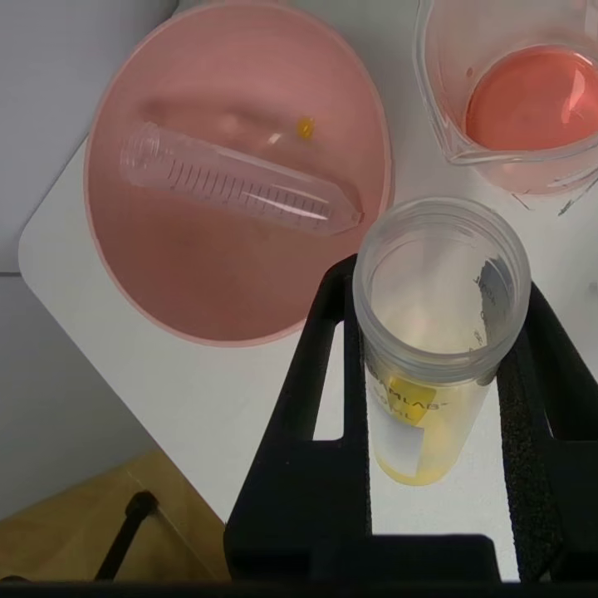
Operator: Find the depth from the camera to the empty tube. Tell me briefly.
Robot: Depth: 10.4 inches.
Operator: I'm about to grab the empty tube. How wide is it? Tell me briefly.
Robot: About 1.1 inches across.
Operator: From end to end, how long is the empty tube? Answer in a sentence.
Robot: I'd say 4.7 inches.
